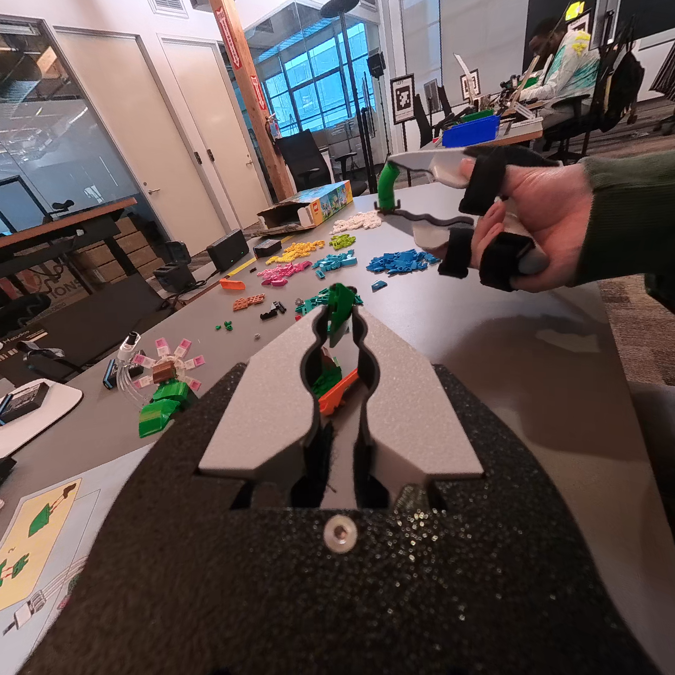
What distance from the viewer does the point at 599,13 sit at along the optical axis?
1.875m

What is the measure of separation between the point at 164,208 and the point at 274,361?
15.207ft

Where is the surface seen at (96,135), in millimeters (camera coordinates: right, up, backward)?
(-2678, 2241, -3147)

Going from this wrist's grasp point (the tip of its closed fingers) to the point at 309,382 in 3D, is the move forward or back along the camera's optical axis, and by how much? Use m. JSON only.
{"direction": "back", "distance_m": 0.047}

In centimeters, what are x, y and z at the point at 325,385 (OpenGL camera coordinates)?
(-1.1, -4.2, -24.6)

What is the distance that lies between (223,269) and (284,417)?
63.2 cm

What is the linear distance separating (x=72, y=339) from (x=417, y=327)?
0.556m

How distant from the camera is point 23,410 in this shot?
33.6cm

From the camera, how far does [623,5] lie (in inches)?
133.78

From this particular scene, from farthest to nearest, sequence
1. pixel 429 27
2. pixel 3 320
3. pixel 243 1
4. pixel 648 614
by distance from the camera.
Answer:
1. pixel 429 27
2. pixel 243 1
3. pixel 3 320
4. pixel 648 614

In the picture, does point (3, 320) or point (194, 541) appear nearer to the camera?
point (194, 541)

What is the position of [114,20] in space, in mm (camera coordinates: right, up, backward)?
(-2435, 3454, -3087)

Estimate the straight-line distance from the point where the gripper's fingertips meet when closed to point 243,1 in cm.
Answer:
591.6

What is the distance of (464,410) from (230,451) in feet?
0.204

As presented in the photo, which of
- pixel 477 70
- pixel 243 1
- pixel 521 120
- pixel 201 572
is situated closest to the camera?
pixel 201 572

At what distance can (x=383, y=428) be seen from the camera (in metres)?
0.073

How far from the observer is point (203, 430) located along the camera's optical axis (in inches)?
2.85

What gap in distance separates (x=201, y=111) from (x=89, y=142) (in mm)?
1613

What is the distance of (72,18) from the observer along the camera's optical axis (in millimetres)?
2815

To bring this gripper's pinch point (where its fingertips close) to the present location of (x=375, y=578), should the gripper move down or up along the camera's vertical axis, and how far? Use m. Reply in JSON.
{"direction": "down", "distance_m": 0.053}

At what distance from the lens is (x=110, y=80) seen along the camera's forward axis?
3155 millimetres

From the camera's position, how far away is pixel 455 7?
4.593m

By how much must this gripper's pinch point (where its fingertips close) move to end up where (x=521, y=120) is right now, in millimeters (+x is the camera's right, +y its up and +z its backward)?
(1232, 1439, -1747)

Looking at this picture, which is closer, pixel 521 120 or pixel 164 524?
pixel 164 524

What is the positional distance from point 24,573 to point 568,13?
18.641 feet

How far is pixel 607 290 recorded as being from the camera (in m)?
1.318

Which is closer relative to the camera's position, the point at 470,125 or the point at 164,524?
the point at 164,524
